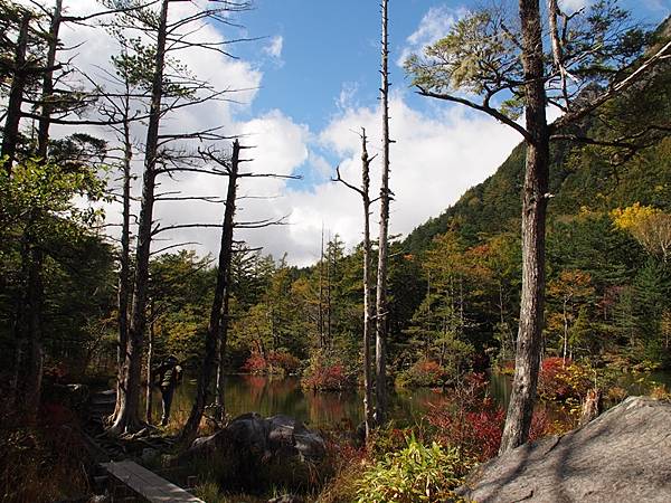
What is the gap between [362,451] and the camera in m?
7.93

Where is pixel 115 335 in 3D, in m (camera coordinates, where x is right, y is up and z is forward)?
(-9.39, -3.61, 20.55)

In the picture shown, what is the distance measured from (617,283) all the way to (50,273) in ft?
131

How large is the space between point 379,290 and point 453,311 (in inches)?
1031

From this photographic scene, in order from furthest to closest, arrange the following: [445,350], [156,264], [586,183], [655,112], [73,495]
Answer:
1. [586,183]
2. [445,350]
3. [156,264]
4. [655,112]
5. [73,495]

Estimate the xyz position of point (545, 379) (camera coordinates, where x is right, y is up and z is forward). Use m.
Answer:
(9.10, -5.56, 20.86)

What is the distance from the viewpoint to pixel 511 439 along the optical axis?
5.55 meters

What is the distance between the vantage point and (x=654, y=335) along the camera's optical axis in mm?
33812

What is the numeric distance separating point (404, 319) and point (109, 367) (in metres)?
24.0

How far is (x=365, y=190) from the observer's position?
33.4 feet

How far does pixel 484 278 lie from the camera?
1496 inches

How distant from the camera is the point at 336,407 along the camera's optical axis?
22.4 metres

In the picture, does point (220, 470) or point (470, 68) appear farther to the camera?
point (220, 470)

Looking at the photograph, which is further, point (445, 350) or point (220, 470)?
point (445, 350)

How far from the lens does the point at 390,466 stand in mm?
4738

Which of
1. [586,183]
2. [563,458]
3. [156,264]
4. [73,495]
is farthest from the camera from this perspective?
[586,183]

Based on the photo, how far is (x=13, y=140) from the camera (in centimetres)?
652

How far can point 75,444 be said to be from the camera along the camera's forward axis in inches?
241

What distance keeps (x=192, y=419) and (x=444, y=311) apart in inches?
1042

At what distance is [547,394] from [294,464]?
48.7 ft

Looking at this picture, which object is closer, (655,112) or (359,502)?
(359,502)

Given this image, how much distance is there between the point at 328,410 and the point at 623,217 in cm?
3959

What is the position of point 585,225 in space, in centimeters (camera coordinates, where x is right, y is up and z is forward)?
(2285, 240, 4394)
